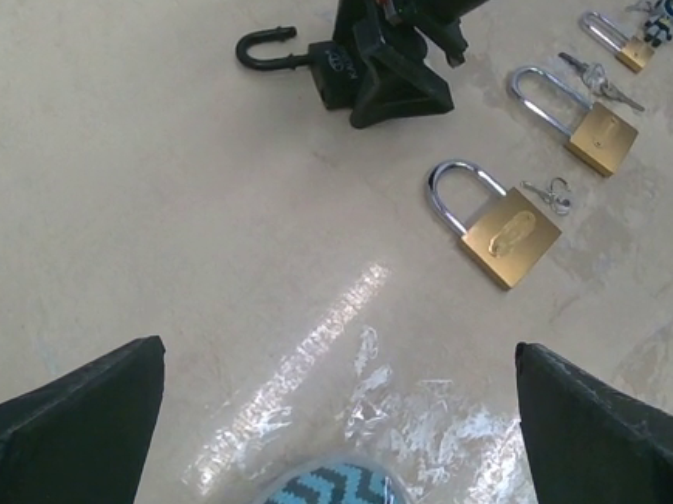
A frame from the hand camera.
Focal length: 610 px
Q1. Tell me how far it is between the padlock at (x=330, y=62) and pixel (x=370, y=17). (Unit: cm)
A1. 10.8 cm

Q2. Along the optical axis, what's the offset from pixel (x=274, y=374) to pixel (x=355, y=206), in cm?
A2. 5.7 cm

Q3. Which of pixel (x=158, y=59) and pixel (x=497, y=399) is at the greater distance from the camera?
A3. pixel (x=158, y=59)

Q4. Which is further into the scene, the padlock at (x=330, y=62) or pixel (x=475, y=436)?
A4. the padlock at (x=330, y=62)

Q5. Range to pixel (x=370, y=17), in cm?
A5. 34.1 cm

